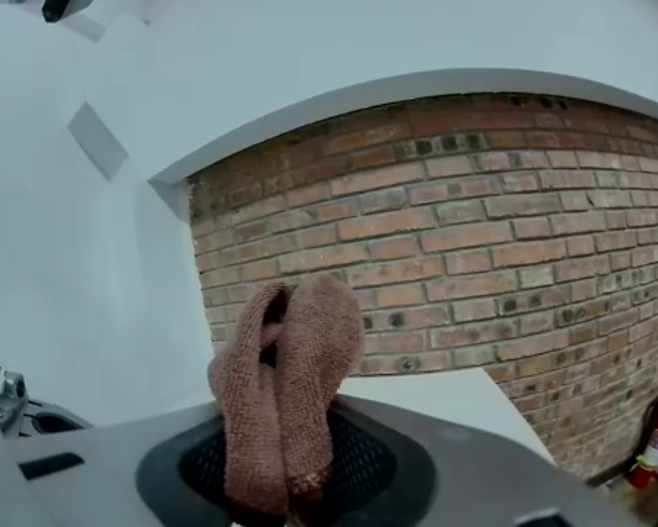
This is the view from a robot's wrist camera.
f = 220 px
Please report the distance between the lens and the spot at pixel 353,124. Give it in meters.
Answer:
0.584 meters
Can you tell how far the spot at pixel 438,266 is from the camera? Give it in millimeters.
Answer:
541 millimeters
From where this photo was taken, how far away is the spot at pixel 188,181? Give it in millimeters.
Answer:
691 millimeters
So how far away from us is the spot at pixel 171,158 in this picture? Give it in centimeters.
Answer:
52.2 centimeters
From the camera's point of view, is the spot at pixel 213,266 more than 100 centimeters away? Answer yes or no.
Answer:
no
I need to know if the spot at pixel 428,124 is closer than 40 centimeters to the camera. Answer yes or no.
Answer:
no
